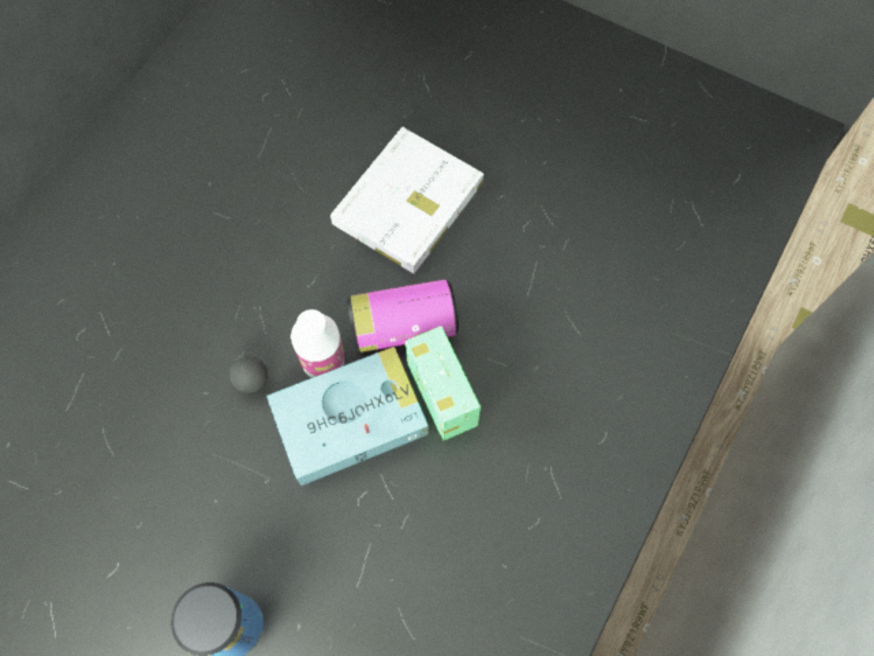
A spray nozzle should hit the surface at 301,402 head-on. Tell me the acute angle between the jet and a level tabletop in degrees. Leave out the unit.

90

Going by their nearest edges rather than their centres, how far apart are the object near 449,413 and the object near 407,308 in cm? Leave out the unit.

0.5

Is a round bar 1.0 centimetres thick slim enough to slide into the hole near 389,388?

Yes

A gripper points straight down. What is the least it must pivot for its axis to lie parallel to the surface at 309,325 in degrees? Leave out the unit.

89

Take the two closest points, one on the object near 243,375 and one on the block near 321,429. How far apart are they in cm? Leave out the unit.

1.9

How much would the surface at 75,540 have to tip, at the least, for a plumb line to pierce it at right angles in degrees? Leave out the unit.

0

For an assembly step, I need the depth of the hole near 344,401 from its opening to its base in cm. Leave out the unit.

0.8

